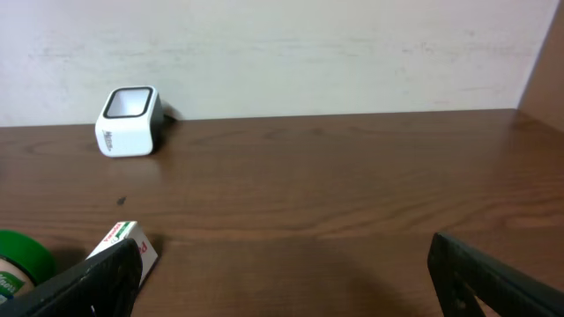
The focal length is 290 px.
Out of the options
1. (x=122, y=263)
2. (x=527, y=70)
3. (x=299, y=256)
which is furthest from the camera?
(x=527, y=70)

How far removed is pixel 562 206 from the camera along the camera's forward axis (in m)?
0.352

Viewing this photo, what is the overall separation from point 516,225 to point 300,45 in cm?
43.8

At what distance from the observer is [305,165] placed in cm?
44.7

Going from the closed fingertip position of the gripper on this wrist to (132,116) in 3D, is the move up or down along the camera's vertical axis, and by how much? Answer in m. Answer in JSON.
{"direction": "up", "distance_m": 0.101}

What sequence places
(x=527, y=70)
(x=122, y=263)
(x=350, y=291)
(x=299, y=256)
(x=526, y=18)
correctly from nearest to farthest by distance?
(x=122, y=263), (x=350, y=291), (x=299, y=256), (x=526, y=18), (x=527, y=70)

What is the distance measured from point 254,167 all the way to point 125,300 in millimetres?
361

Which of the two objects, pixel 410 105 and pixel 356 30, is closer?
pixel 356 30

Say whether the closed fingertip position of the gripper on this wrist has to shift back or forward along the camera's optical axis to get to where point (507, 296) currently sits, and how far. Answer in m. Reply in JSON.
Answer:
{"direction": "back", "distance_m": 0.031}

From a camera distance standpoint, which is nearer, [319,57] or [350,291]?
[350,291]

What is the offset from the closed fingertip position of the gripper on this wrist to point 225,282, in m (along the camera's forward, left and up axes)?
(0.178, 0.052, -0.085)

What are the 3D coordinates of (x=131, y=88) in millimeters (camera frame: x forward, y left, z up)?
(518, 269, 125)

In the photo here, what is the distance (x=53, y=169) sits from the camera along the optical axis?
456 millimetres

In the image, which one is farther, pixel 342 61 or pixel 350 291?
pixel 342 61

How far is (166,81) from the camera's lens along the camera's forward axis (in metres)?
0.575

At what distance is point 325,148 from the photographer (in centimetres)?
49.4

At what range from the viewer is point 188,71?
0.567m

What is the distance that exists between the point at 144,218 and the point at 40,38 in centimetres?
44.2

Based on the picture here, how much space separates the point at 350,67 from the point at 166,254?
1.550ft

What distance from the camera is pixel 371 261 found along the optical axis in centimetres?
29.0

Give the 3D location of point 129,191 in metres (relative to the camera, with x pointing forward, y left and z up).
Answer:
(0.402, 0.212, -0.048)

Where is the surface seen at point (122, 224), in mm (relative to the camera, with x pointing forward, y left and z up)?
(270, 150, -64)

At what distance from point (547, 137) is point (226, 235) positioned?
23.12 inches

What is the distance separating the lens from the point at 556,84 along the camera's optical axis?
53.9 cm

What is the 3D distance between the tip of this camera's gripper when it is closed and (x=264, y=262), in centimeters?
21.0

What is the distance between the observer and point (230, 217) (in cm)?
35.1

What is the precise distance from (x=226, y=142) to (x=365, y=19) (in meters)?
0.345
